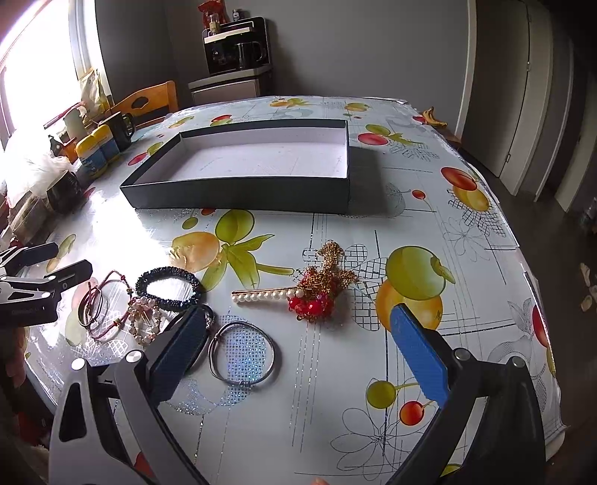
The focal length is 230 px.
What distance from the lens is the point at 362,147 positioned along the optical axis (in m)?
0.32

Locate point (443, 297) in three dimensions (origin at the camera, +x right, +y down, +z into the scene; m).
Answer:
(0.116, 0.042, 0.150)

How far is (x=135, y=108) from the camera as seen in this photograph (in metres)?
0.66

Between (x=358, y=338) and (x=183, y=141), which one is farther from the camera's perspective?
(x=183, y=141)

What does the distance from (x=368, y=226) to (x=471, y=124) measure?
2.11 meters

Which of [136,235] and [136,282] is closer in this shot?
[136,282]

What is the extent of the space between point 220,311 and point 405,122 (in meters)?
0.49

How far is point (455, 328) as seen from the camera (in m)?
0.13

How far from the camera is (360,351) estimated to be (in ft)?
0.44

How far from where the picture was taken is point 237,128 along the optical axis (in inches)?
12.93

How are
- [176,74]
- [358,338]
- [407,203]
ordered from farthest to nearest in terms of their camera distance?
[176,74] → [407,203] → [358,338]

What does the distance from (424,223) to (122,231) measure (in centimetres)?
35.6

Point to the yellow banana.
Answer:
(432, 121)

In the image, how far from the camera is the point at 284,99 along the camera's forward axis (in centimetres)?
55.1

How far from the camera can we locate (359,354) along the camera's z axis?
0.13 m

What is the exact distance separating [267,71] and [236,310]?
4.508ft

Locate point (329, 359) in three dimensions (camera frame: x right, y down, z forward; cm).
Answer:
(2.2, 7.3, 13.3)

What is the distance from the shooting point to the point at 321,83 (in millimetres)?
1164
